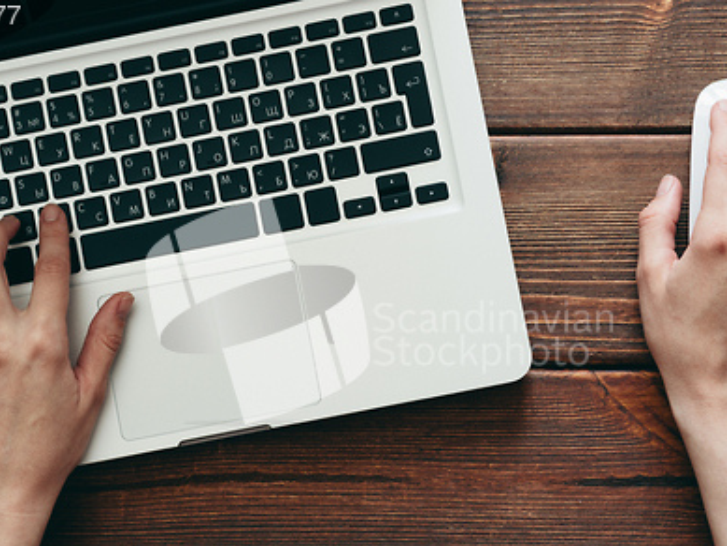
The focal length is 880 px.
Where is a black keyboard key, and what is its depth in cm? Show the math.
Pixel: (169, 230)
Endpoints: (83, 253), (255, 219)
Apparent size = sqrt((255 - 83)^2 + (253 - 219)^2) = 175 px
Real size ≈ 9.0 cm
Depth = focal length * real size / apparent size = 880 * 9.0 / 175 = 45.3 cm
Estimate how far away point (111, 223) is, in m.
0.452
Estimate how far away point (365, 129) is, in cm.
45.1
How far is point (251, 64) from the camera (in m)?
0.455
